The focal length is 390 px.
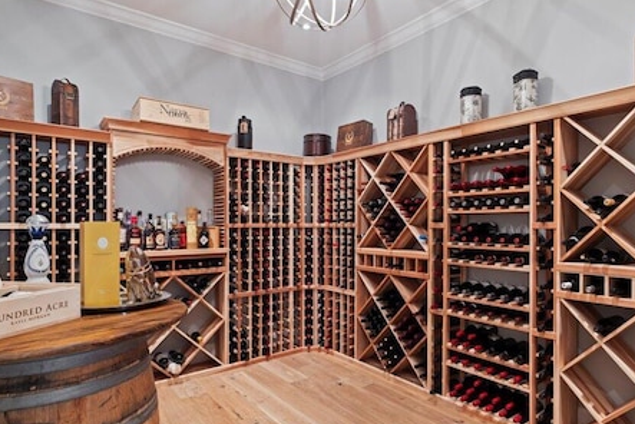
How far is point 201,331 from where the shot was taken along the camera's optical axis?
378 centimetres

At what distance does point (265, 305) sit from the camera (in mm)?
3959

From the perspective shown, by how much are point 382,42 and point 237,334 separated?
3096mm

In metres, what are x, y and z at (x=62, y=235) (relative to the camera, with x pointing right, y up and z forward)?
(-1.81, -0.18, 3.14)

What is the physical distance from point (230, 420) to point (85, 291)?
1729mm

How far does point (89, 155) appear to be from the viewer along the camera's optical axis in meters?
3.19

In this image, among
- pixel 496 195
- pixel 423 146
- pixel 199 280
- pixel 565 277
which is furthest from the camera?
pixel 199 280

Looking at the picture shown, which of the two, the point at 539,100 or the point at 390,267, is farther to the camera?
the point at 390,267

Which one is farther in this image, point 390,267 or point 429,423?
point 390,267

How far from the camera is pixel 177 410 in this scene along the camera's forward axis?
288 centimetres

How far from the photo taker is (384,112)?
3804 millimetres

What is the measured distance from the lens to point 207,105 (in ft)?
13.2

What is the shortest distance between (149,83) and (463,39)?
270cm

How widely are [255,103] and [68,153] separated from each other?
1.77 metres

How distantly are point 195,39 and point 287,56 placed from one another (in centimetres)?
91

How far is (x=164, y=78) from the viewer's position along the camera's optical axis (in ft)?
12.4

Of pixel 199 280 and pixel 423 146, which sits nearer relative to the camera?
pixel 423 146

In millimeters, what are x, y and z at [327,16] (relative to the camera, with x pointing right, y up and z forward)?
(113, 1660, 3406)

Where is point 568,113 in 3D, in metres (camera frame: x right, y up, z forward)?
(1.45, 0.57, 2.09)

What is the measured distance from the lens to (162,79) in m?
3.78

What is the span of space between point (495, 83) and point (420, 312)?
6.09 feet

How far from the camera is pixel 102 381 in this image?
3.72 ft

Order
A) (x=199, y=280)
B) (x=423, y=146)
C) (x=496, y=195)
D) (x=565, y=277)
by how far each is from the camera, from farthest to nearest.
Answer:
(x=199, y=280) → (x=423, y=146) → (x=496, y=195) → (x=565, y=277)
